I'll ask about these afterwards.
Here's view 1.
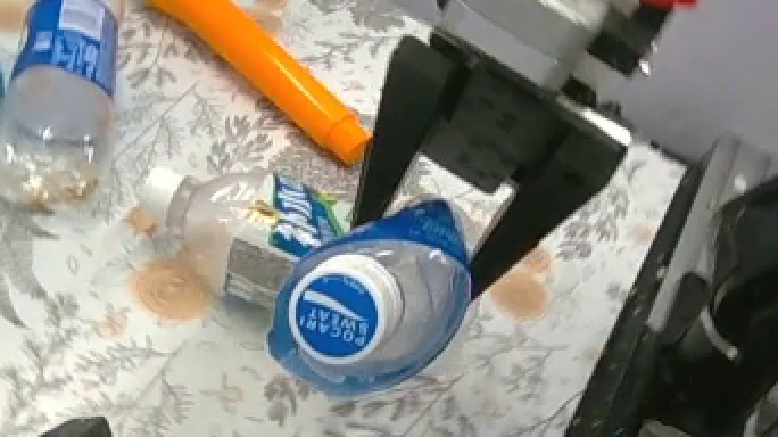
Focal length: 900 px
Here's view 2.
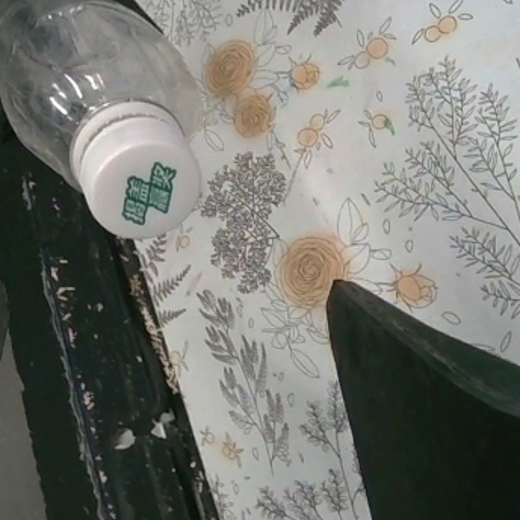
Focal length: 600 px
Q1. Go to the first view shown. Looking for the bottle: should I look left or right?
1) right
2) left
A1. 2)

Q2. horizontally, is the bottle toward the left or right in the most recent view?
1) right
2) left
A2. 2)

